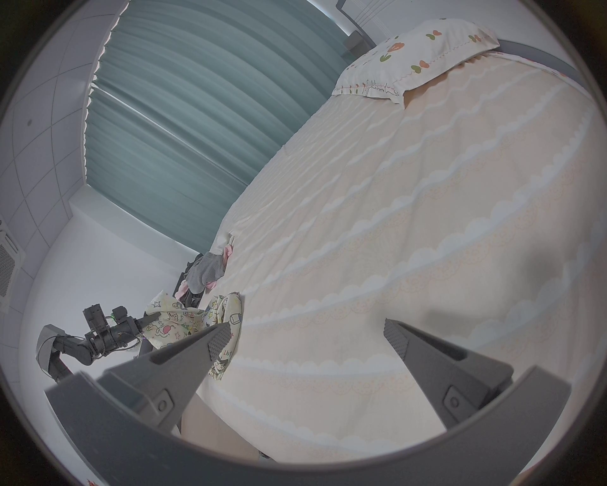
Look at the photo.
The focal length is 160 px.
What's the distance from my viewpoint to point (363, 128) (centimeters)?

31.6 cm.

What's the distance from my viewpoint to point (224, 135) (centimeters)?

125.6 cm.

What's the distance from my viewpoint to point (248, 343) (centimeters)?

26.6 cm.

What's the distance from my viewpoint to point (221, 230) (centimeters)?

130.4 cm.

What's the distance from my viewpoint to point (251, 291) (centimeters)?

34.8 cm.

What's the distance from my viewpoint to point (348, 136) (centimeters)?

35.5 cm.

